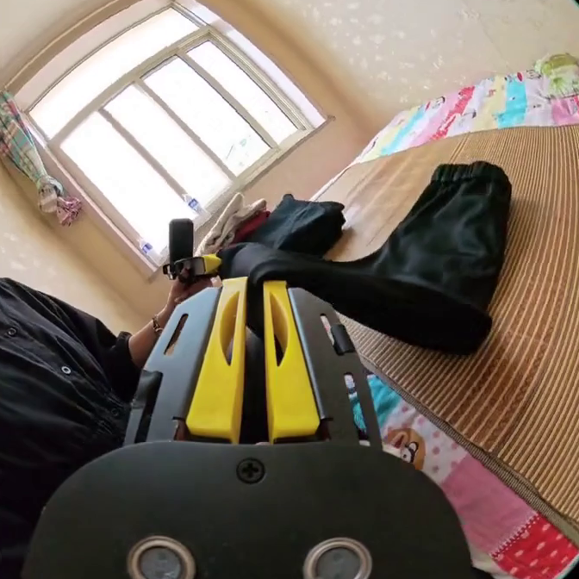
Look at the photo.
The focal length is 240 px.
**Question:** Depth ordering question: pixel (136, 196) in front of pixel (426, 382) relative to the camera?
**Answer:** no

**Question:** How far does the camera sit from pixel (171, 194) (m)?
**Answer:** about 1.77 m

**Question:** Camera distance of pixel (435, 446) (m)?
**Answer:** about 0.25 m

